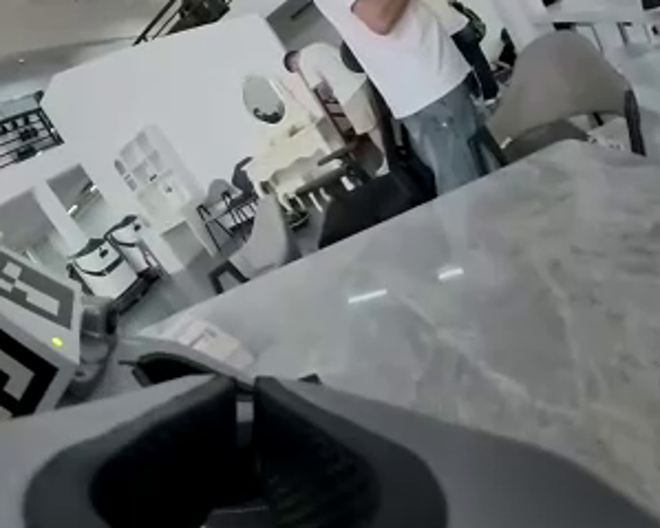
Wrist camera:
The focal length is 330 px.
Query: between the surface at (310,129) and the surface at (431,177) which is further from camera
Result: surface at (310,129)
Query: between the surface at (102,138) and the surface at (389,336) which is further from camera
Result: surface at (102,138)
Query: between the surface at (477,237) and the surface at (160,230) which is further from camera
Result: surface at (160,230)
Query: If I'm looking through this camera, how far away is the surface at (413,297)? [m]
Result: 0.46
